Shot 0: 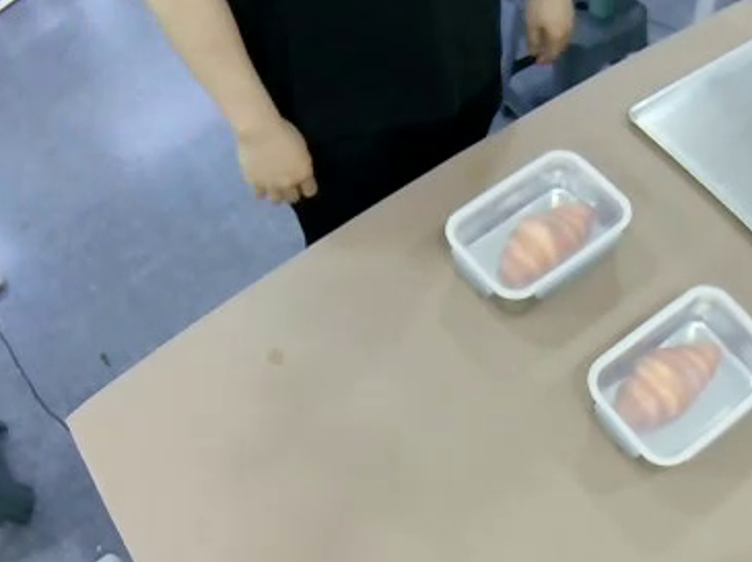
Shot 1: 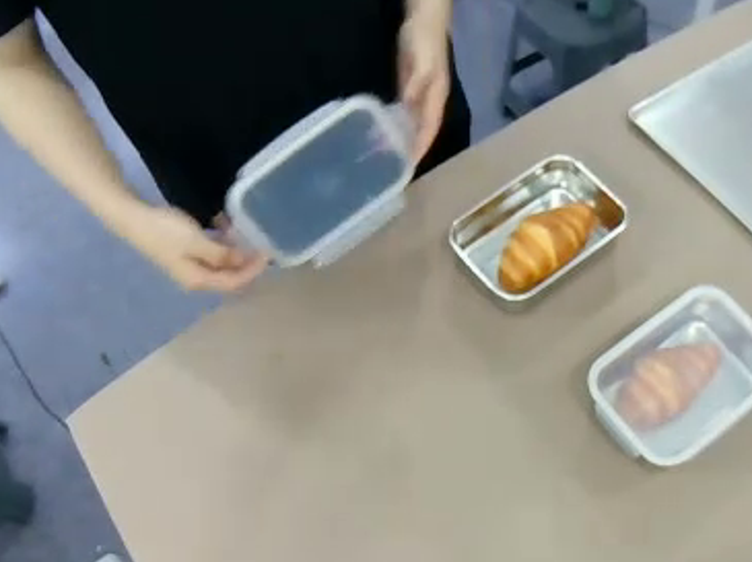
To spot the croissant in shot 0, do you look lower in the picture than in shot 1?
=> Yes.
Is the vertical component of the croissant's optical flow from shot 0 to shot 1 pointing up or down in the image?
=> Up.
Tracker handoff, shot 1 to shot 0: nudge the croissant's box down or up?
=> Down.
